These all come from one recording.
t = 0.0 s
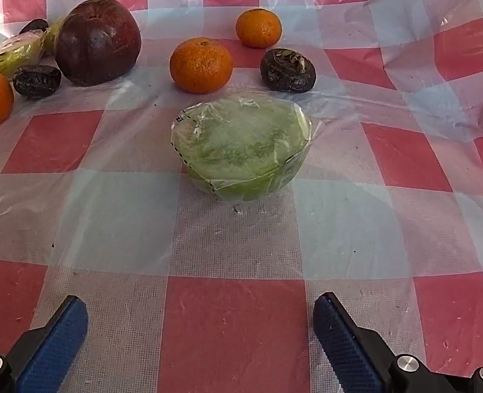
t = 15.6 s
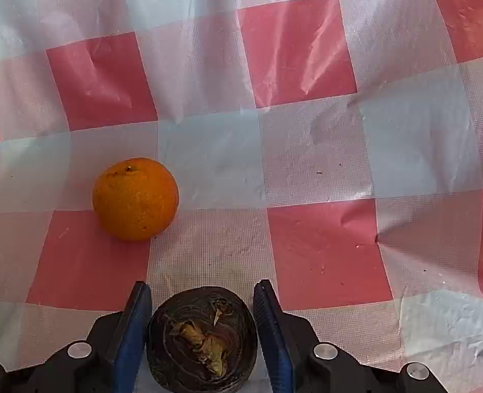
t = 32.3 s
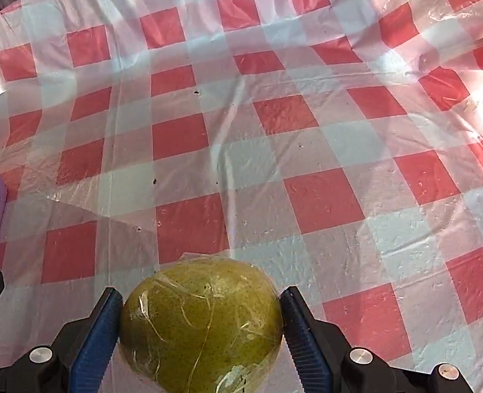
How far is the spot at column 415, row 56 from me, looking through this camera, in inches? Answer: About 12.9 inches
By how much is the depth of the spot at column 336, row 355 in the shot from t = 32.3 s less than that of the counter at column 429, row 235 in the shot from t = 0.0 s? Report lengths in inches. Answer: 2.8 inches
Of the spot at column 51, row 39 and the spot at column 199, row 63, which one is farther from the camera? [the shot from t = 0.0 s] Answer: The spot at column 51, row 39
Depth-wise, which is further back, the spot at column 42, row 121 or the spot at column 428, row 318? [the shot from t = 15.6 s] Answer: The spot at column 42, row 121
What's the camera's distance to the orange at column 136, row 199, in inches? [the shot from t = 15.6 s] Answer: About 4.9 inches
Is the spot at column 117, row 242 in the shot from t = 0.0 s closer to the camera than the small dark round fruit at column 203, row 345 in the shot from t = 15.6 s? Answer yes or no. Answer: No
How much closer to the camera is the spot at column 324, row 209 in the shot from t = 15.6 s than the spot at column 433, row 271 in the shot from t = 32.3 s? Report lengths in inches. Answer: 2.2 inches
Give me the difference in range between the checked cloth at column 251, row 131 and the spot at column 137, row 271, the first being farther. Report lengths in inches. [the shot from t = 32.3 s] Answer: About 3.1 inches
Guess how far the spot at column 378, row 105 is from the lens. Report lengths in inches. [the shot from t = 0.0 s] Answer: About 8.6 inches
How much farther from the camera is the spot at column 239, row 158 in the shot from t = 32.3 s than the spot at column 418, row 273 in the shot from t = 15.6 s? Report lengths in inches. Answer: 6.3 inches
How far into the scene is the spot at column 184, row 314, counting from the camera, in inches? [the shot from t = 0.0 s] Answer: About 4.5 inches
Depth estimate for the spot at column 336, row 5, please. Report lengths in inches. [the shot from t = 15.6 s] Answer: About 5.3 inches
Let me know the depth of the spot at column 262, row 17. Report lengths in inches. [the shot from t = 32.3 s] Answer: About 16.1 inches
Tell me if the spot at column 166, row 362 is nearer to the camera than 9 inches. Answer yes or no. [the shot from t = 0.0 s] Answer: Yes
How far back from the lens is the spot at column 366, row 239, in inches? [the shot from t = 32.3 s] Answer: About 9.2 inches
